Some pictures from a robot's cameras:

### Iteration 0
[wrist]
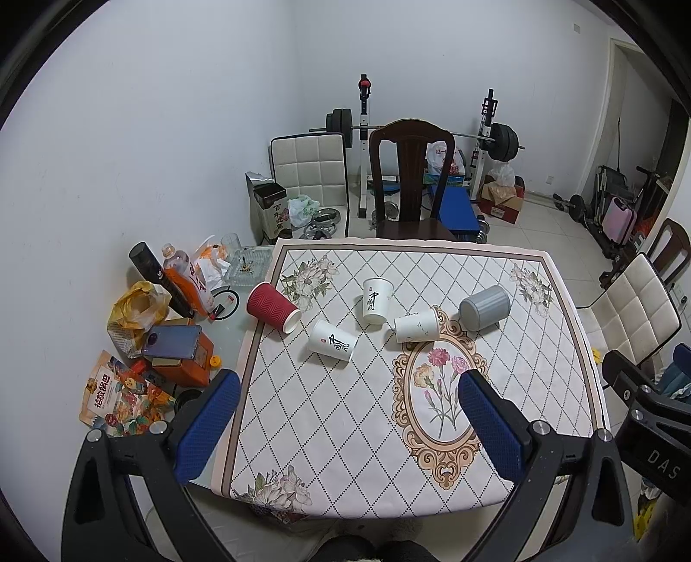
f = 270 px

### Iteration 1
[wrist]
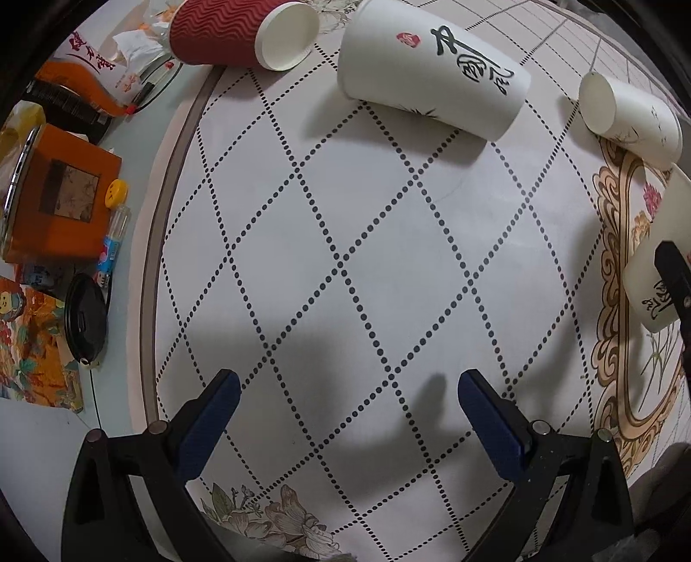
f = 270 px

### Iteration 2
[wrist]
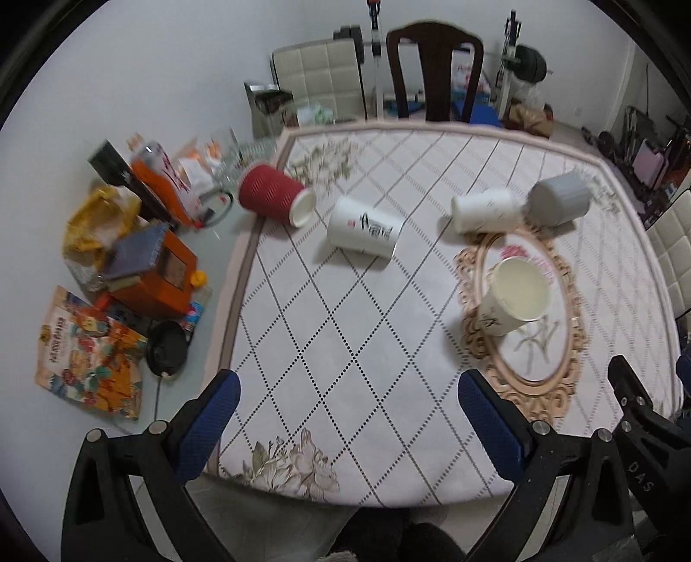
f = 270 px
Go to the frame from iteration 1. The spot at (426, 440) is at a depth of 12.3 centimetres.
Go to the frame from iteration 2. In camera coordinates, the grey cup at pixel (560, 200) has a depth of 28.7 centimetres.
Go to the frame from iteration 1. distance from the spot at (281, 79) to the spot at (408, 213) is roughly 14.3 centimetres
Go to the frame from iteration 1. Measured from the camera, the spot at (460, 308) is 12.3 centimetres away.
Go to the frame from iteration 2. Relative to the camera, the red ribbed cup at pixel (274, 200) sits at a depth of 35.9 centimetres.
